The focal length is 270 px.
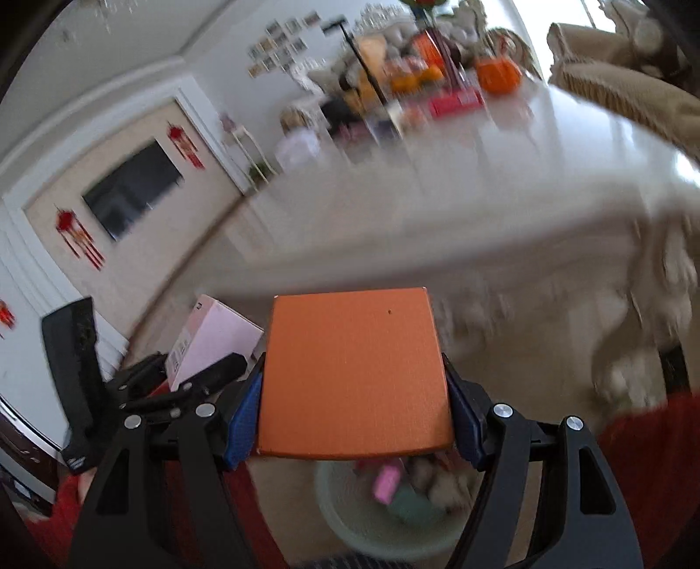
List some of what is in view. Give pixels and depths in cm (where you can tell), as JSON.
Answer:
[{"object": "bin", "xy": [385, 512]}, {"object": "orange box", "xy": [355, 377], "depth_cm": 9.1}]

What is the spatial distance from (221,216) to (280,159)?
315.4 centimetres

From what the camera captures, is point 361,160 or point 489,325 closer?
point 489,325

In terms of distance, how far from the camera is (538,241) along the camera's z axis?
15.8 cm

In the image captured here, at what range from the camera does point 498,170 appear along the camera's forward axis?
0.634 feet

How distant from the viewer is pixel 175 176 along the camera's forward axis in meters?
2.576

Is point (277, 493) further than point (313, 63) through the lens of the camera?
No

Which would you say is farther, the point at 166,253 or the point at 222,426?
the point at 166,253

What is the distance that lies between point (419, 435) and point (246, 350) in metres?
0.144

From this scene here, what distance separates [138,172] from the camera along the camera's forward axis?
7.032ft

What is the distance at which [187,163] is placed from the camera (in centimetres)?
272.3

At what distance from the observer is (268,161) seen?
338.4 centimetres

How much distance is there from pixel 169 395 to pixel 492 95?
677 mm

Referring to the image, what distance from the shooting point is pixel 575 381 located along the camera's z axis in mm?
370

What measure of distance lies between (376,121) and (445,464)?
1.913 feet

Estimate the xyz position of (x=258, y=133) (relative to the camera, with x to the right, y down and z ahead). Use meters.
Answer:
(-1.321, -2.104, 3.071)

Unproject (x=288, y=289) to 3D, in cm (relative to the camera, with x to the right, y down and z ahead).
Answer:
(-6.1, 0.2, 24.5)

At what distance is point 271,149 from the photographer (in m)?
3.230
